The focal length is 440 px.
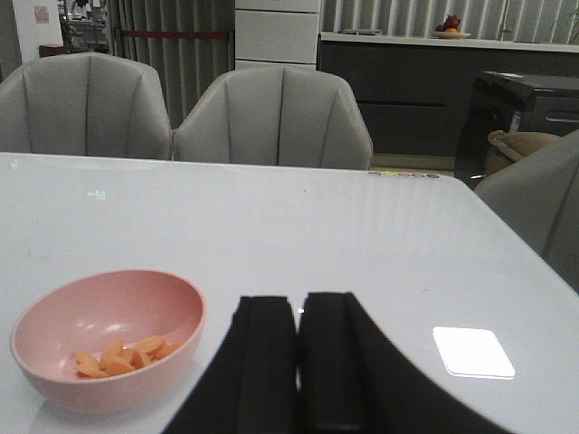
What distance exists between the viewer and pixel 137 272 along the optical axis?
393 mm

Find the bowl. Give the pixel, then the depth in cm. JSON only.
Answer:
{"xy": [107, 335], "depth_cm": 38.1}

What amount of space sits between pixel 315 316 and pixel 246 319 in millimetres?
17

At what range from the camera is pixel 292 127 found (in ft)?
3.811

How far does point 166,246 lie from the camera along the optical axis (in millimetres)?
563

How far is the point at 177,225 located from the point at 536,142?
4.374 feet

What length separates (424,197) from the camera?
76.2 cm

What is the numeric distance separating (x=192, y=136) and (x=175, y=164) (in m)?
0.224

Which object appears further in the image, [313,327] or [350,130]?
[350,130]

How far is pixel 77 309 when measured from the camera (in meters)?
0.370

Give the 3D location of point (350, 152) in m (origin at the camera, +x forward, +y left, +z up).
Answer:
(1.066, -0.153, 0.130)

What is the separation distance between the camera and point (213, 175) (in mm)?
818

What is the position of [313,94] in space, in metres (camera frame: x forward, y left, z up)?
(1.137, -0.068, 0.286)

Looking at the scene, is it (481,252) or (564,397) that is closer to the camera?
(564,397)

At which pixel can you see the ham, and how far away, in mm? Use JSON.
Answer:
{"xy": [118, 353], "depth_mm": 362}

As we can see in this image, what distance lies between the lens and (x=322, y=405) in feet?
0.264

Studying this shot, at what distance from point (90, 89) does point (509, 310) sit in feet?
3.603

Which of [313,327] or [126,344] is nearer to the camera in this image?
[313,327]

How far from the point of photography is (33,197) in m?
0.688
